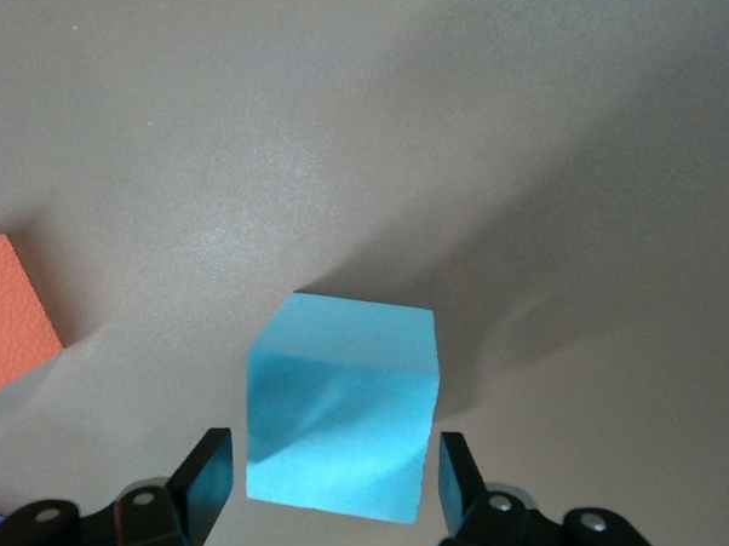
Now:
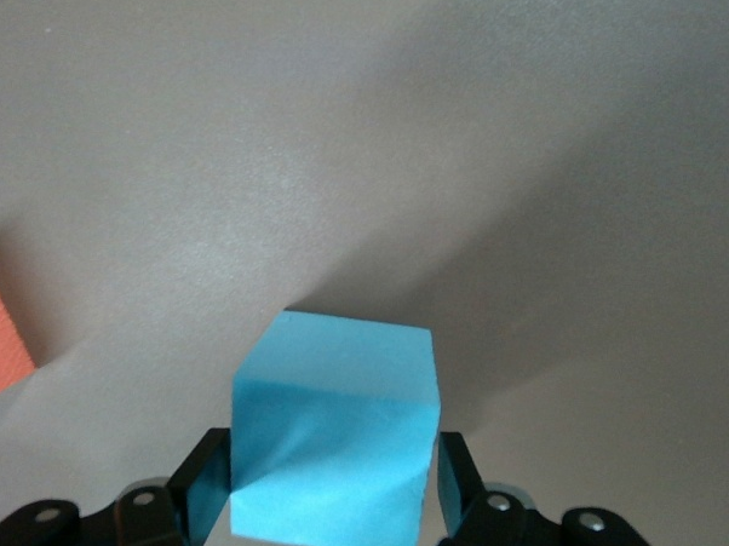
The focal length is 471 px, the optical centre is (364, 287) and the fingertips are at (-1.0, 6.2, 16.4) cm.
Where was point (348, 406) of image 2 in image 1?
[354, 377]
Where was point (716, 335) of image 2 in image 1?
[710, 317]
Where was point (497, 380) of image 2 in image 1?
[497, 359]
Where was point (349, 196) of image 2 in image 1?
[359, 184]
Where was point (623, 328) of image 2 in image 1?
[621, 309]
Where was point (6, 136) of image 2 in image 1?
[35, 128]
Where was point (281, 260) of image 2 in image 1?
[295, 245]
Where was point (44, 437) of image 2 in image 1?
[71, 413]
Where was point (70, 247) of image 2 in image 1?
[96, 233]
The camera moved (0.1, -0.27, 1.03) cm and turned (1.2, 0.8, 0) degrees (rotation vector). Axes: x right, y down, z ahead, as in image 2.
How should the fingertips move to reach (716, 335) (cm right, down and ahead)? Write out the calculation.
In image 1: (710, 317)
Lens distortion: small
Corrected for the turn = (710, 317) rotated by (-1.2, -0.8, 0) degrees = (700, 327)
Shift in x = 700 - 716 = -16 px
Pixels from centre = 700 - 364 = 336 px
Depth = (focal length · move right - pixels from centre · move ahead) / shift = (471 · 0.1 - 336 · 1.03) / (-16) = (47.1 - 346.08) / (-16) = -298.98 / (-16) = 18.7 cm
Right of the camera ≈ 14.1 cm
Down from the camera ≈ 2.0 cm
Offset = (right, down, depth) - fingertips = (14.1, 2.0, 18.7) - (-1.0, 6.2, 16.4) = (15.1, -4.2, 2.3) cm
Between the fingers? no
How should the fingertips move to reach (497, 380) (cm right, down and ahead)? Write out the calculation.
In image 1: (497, 359)
Lens distortion: small
Corrected for the turn = (497, 359) rotated by (-1.2, -0.8, 0) degrees = (490, 369)
Shift in y = 369 - 380 = -11 px
Pixels from centre = 369 - 287 = 82 px
Depth = (focal length · move down - pixels from centre · move ahead) / shift = (471 · (-0.27) - 82 · 1.03) / (-11) = (-127.17 - 84.46) / (-11) = -211.63 / (-11) = 19.2 cm
Right of the camera = (x - centre x) · depth / focal length = (497 - 364) · 19.2 / 471 = 5.4 cm
Down from the camera = (y - centre y) · depth / focal length = (380 - 287) · 19.2 / 471 = 3.8 cm
Offset = (right, down, depth) - fingertips = (5.4, 3.8, 19.2) - (-1.0, 6.2, 16.4) = (6.4, -2.4, 2.8) cm
Between the fingers? no
